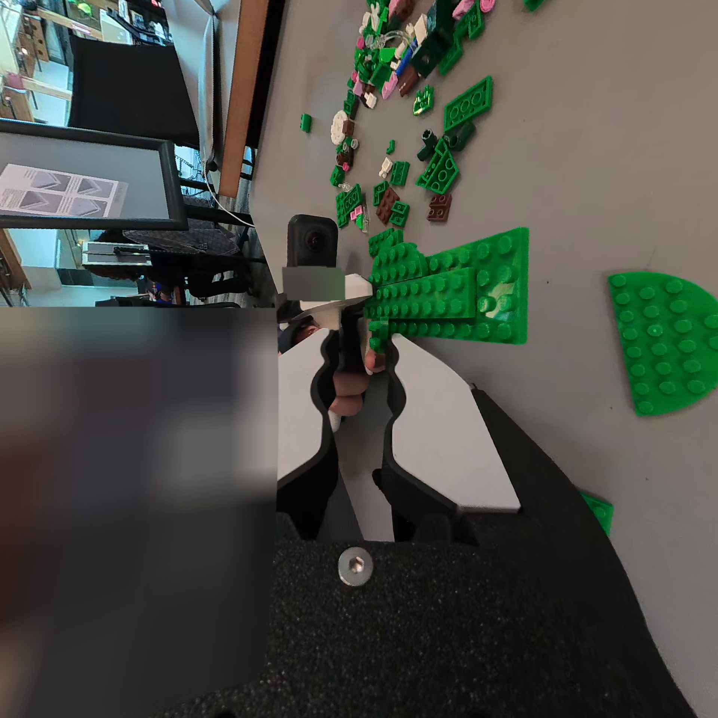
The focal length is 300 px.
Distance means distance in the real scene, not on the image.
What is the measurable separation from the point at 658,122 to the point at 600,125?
0.022m

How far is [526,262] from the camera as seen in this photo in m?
0.091

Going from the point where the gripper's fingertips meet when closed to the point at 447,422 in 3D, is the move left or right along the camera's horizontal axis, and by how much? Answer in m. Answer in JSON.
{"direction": "right", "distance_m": 0.023}

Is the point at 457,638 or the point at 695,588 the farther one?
the point at 695,588

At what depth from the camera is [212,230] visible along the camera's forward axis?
1.754m

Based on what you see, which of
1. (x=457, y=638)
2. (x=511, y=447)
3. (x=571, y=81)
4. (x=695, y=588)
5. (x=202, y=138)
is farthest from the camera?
(x=202, y=138)

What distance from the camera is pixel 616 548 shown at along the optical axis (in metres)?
0.148

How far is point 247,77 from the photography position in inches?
16.78

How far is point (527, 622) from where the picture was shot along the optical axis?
0.143 ft

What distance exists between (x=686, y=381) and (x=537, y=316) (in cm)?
6.5

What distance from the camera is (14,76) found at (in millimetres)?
4018

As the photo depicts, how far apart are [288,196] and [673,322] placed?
43.0cm

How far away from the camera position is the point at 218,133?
50.6cm

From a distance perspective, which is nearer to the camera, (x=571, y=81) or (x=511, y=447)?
(x=511, y=447)

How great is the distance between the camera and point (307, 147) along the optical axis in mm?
364

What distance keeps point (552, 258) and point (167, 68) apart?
1.155 meters

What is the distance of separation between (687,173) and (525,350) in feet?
0.310

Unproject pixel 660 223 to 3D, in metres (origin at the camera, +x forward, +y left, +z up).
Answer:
(0.125, -0.126, 0.056)

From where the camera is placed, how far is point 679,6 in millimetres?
116

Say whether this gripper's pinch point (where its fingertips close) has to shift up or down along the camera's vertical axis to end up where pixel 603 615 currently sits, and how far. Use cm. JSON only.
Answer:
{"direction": "down", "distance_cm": 5.1}

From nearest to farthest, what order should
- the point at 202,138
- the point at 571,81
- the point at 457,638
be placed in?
the point at 457,638 < the point at 571,81 < the point at 202,138

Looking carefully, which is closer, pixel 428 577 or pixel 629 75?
pixel 428 577

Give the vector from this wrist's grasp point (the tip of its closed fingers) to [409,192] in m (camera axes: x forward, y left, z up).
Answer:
(0.095, -0.039, 0.122)

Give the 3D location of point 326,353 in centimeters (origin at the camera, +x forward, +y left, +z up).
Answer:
(11.2, 1.2, 0.2)

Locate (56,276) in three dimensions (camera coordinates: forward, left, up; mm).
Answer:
(4784, 4808, 1304)

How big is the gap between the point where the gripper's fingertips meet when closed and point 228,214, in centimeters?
59.9

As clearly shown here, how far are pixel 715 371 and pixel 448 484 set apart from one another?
128mm
